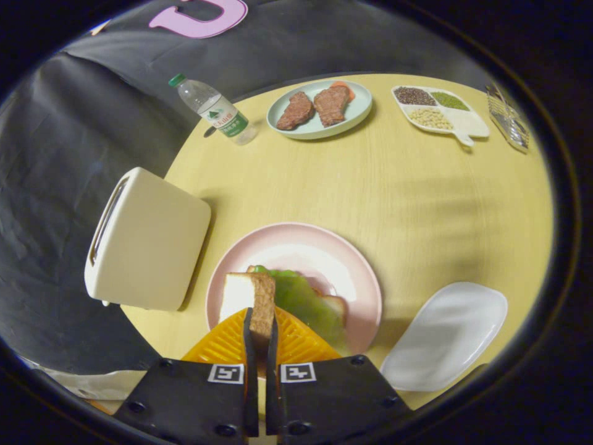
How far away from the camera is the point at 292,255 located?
0.227 metres

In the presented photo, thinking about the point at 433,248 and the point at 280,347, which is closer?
the point at 280,347

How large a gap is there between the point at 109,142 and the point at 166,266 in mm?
671

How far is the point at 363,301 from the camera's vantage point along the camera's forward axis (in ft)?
0.569

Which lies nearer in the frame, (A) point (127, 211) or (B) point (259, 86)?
(A) point (127, 211)

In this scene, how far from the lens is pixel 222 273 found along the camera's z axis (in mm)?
239

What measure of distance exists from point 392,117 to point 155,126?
82.8cm

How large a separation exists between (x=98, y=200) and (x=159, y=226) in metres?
0.558

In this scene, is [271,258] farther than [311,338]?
Yes

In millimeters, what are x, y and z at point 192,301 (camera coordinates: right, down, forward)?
(-164, 148, 272)

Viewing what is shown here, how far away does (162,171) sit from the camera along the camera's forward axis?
2.175 feet

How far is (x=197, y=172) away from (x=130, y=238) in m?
0.292

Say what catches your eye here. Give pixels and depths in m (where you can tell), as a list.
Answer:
- pink plate (357,271): 0.189 m
- white tray (446,337)
- toaster (148,240): 0.216 m

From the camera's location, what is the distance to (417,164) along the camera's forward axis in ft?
0.706

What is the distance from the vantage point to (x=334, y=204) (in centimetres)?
24.4

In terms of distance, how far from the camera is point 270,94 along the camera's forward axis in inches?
18.42

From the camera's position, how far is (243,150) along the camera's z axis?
379 millimetres

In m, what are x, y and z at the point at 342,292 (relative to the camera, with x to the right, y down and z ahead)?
(0.048, 0.079, 0.189)
